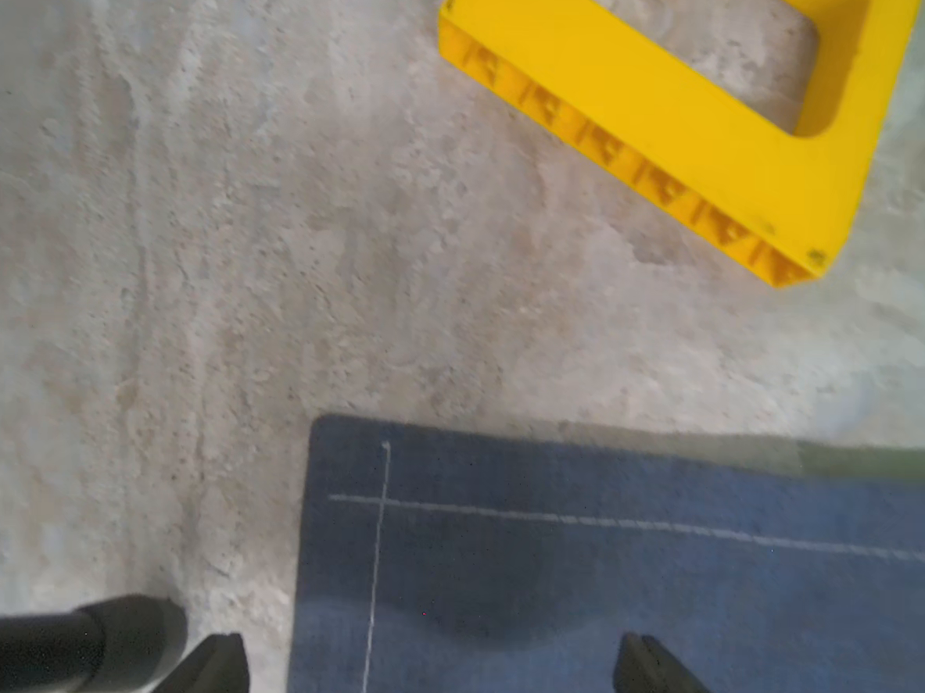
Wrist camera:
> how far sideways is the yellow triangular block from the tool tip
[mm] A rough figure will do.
49 millimeters to the right, approximately.
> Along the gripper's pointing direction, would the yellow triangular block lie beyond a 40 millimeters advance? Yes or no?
yes
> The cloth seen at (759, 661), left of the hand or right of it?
Right, I think.
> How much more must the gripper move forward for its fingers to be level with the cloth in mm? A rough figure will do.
Roughly 12 millimeters.
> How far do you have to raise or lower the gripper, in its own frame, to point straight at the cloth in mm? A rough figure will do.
Shift 24 millimeters down to line up.
